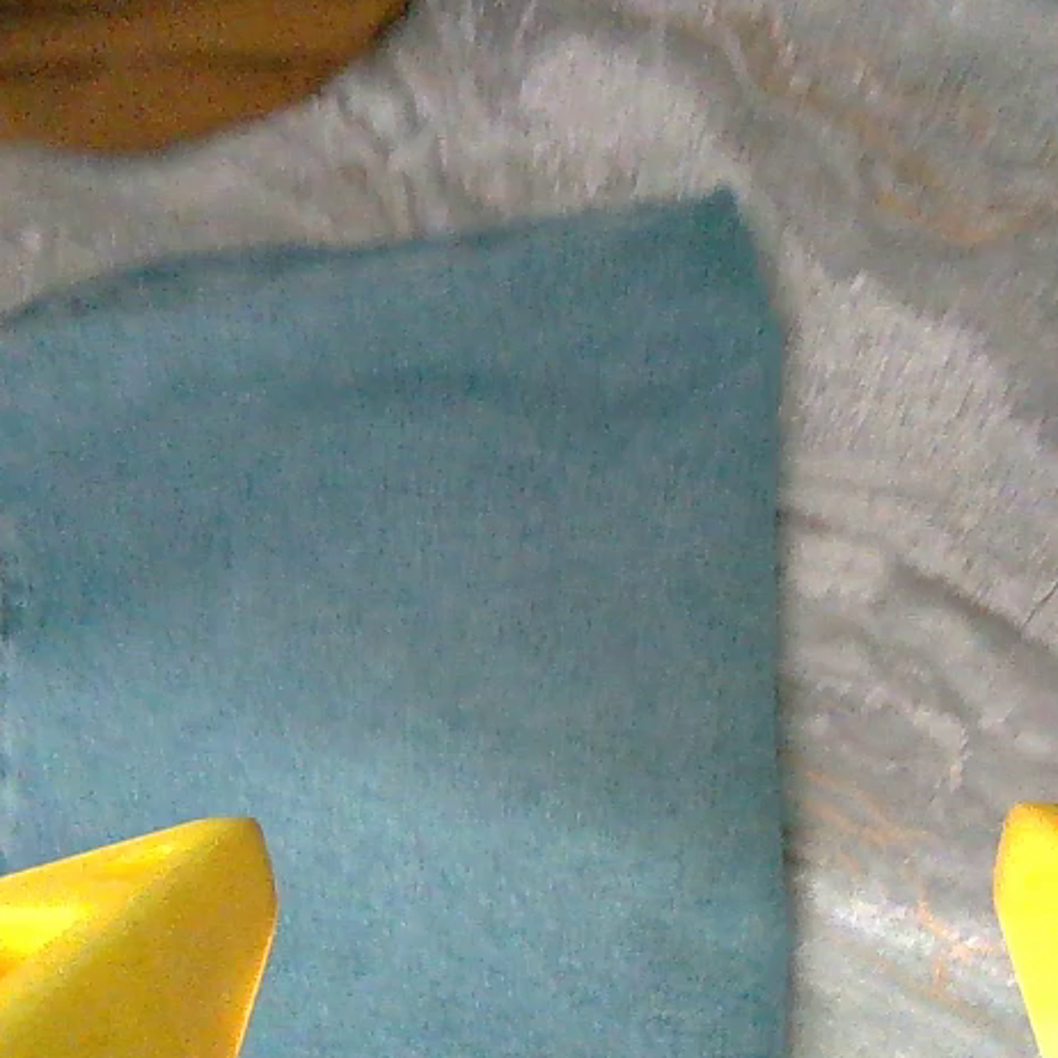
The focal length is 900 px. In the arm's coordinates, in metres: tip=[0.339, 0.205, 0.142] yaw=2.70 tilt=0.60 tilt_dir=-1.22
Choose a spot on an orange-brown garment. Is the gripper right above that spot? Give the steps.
Orange-brown garment: at (140, 46)
Going straight down, the gripper lands at: (868, 651)
Gap right in the picture ≈ -0.202 m
Gap up in the picture ≈ 0.171 m
Picture right, in the arm's axes = (cos(yaw), sin(yaw)) = (cos(2.70), sin(2.70)) = (-0.904, 0.427)
Picture up, in the arm's axes = (-sin(yaw), cos(yaw)) = (-0.427, -0.904)
Move = gap right × picture right + gap up × picture up = -0.202 × (-0.904, 0.427) + 0.171 × (-0.427, -0.904) = (0.110, -0.241) m
Target = tip + move = (0.339, 0.205) + (0.110, -0.241) = (0.449, -0.036) m
Length of the move = √(0.110² + (-0.241)²) = 0.265 m
Lined up (within 0.02 m)? 0.265 ≥ 0.02, so no
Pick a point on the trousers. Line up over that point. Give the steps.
Trousers: at (346, 585)
Going straight down, the gripper lands at: (868, 651)
Gap right in the picture ≈ -0.121 m
Gap up in the picture ≈ 0.016 m
Picture right, in the arm's axes = (cos(yaw), sin(yaw)) = (cos(2.70), sin(2.70)) = (-0.904, 0.427)
Picture up, in the arm's axes = (-sin(yaw), cos(yaw)) = (-0.427, -0.904)
Move = gap right × picture right + gap up × picture up = -0.121 × (-0.904, 0.427) + 0.016 × (-0.427, -0.904) = (0.103, -0.066) m
Target = tip + move = (0.339, 0.205) + (0.103, -0.066) = (0.442, 0.139) m
Length of the move = √(0.103² + (-0.066)²) = 0.122 m
Already lined up (within 0.02 m)? 0.122 ≥ 0.02, so no
